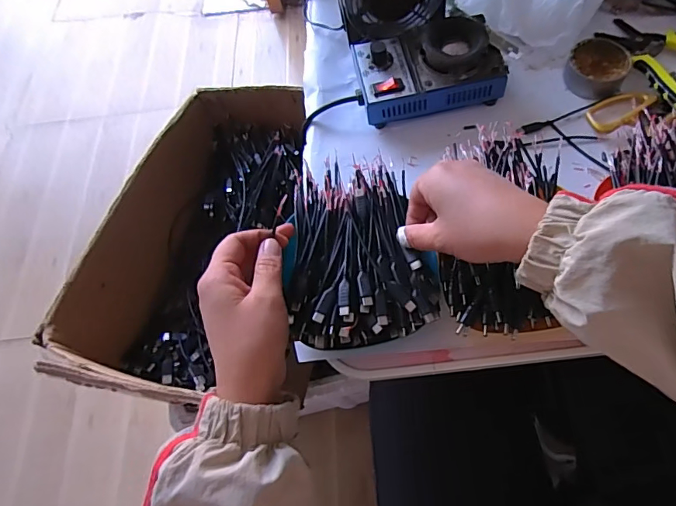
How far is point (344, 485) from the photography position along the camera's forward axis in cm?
83.2

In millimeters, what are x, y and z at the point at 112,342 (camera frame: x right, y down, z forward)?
(-305, 121, 685)

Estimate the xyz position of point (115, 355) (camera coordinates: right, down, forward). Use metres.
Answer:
(-0.302, 0.140, 0.690)

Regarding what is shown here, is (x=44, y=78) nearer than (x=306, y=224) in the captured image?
No

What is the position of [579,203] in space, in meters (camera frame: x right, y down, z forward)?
(0.144, -0.030, 0.255)

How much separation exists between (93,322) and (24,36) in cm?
123.2

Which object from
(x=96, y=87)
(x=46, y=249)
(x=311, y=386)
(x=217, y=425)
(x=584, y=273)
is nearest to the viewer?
(x=584, y=273)

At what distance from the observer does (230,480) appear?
0.284 meters

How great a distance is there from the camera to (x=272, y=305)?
1.089 feet

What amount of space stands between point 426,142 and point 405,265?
0.167 meters

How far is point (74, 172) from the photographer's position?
4.051 ft

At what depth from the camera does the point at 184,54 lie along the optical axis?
52.24 inches

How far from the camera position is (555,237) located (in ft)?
0.828

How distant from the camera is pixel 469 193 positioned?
0.291 metres

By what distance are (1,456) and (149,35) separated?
1.106m

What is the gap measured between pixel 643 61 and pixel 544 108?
0.375 feet

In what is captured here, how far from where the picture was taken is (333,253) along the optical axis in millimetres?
393

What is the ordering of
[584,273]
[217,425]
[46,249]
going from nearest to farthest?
[584,273], [217,425], [46,249]

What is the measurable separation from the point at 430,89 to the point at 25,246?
1066 millimetres

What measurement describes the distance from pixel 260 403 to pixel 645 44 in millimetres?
530

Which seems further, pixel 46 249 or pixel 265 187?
pixel 46 249

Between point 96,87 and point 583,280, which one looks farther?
point 96,87

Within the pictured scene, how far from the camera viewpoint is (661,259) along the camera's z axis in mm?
215
